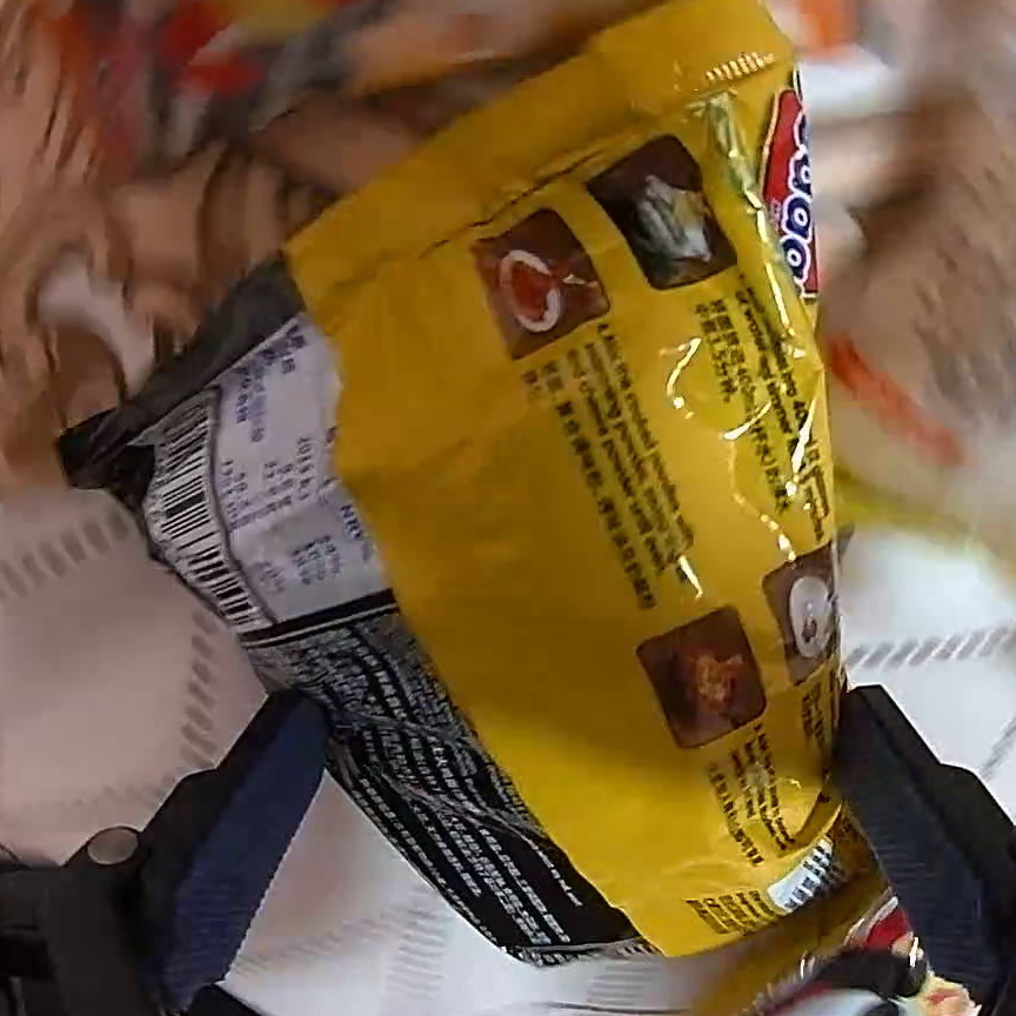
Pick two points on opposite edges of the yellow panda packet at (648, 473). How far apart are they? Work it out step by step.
True size: about 5.4 cm
Edges: (357, 502), (831, 456)
Size in pixels = sqrt((831 - 357)^2 + (502 - 456)^2) = 476 px
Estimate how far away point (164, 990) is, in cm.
4.6
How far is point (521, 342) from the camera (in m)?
0.07
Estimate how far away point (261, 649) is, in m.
0.10
